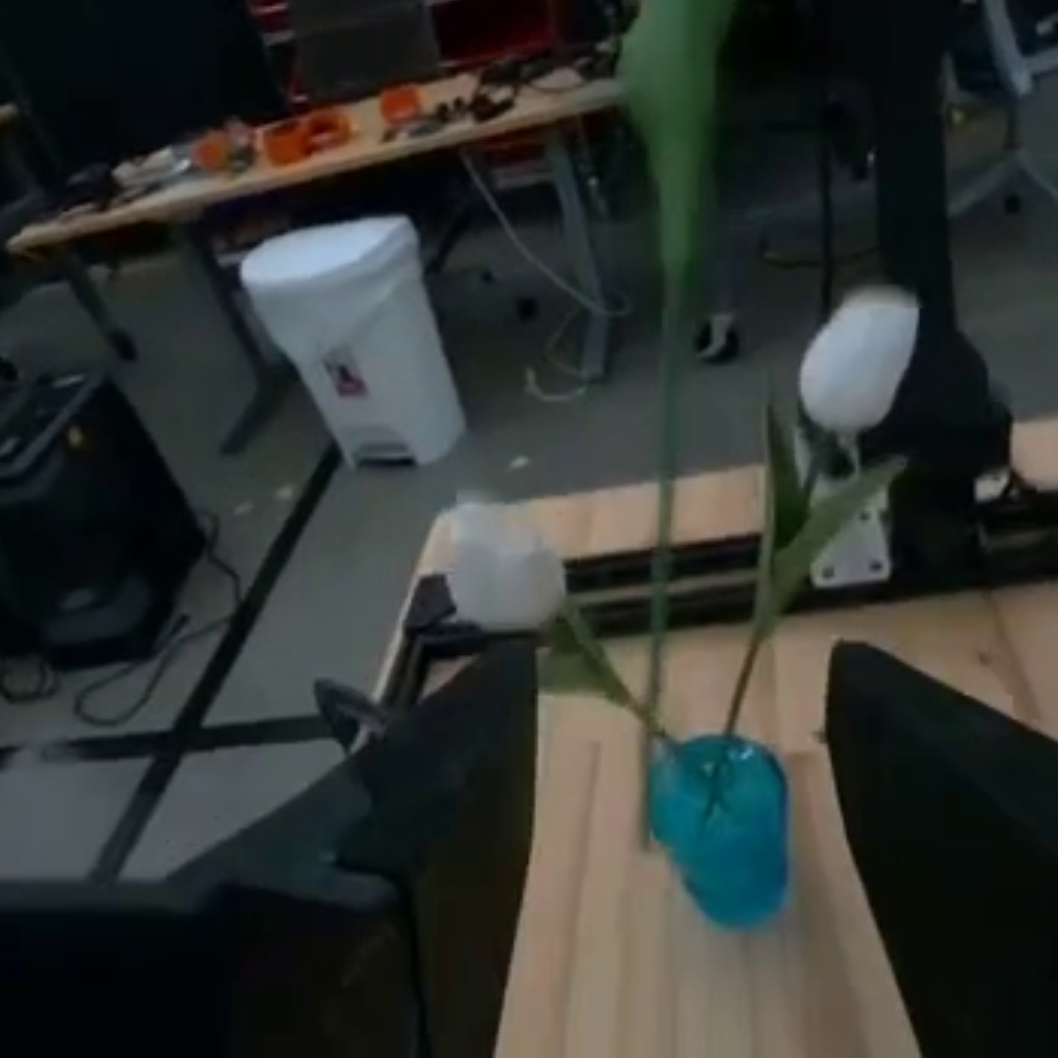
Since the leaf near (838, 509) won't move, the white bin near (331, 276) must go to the right in the image to meet it.
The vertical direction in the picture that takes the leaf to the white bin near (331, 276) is up.
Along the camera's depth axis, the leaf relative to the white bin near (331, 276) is closer.
